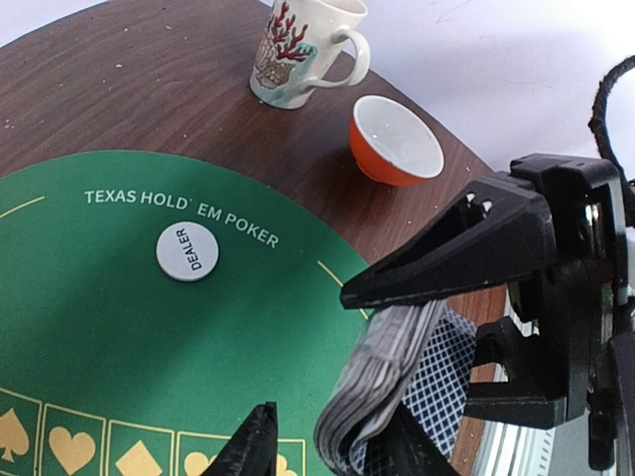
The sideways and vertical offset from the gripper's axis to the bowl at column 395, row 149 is 74mm to the right and 34mm up.
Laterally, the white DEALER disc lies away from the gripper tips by 108mm to the left.
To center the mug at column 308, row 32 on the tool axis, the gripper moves 23mm to the left and 156mm up.
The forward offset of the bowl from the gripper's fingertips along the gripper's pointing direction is 330mm.
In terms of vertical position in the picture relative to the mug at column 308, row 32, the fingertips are further down.
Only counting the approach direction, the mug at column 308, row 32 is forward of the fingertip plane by 262mm.
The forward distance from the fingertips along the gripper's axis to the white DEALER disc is 147mm.
